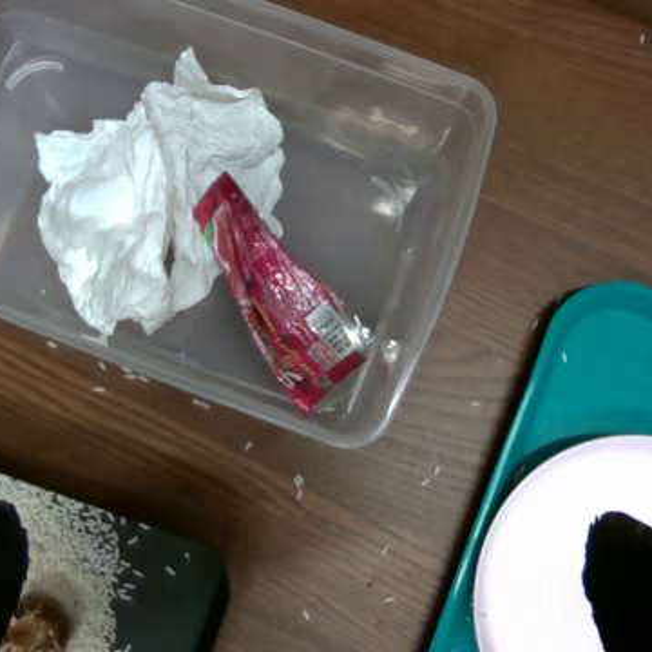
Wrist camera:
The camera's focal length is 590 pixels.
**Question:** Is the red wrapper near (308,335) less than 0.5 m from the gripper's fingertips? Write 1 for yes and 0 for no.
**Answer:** 1

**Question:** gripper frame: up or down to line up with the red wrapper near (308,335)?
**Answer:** down

